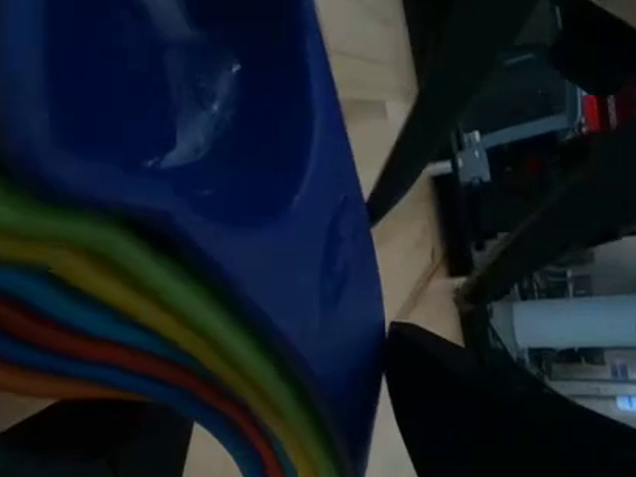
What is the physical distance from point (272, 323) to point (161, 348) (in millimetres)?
17

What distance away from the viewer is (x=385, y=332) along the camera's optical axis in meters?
0.106

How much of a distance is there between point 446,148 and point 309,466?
0.416 m

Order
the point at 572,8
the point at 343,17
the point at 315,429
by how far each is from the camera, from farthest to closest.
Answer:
1. the point at 343,17
2. the point at 572,8
3. the point at 315,429

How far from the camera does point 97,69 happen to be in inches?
2.33

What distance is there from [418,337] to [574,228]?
0.133 ft

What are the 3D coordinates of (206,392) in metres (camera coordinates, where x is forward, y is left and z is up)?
(0.082, 0.019, -0.026)

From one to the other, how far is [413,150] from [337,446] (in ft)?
0.208

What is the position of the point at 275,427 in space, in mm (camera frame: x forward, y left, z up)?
(90, 8, -34)

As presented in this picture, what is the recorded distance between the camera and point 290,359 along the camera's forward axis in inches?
3.22

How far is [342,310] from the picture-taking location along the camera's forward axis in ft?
0.300

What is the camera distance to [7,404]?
96 millimetres

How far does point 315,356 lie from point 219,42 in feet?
0.171

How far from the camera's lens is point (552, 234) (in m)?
0.109

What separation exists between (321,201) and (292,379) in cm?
3.0

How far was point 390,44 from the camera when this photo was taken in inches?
16.11

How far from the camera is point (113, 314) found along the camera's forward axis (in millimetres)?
69

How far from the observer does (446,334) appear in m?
0.451

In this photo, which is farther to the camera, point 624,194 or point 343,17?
point 343,17

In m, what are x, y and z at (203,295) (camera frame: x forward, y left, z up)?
(0.070, 0.016, -0.008)

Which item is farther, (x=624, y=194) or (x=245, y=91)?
(x=624, y=194)

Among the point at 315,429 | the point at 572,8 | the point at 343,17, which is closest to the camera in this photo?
the point at 315,429

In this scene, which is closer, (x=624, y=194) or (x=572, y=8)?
(x=624, y=194)
